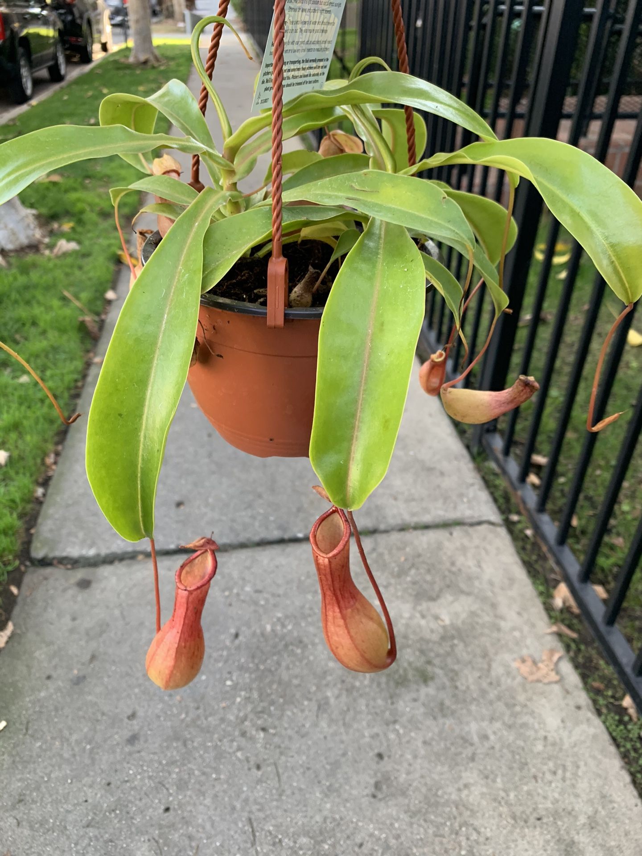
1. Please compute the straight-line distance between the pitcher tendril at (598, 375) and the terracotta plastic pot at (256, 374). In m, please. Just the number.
0.213
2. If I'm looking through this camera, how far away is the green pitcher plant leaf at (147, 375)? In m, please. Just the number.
0.452
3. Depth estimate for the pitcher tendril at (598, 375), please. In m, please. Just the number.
0.484
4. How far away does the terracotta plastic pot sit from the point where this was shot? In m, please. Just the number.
0.526
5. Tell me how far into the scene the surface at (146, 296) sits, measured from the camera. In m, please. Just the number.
0.461
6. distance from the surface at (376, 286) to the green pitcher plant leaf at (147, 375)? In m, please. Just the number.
0.140
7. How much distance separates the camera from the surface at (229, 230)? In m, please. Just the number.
0.487
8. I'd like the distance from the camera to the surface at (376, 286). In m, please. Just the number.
0.461
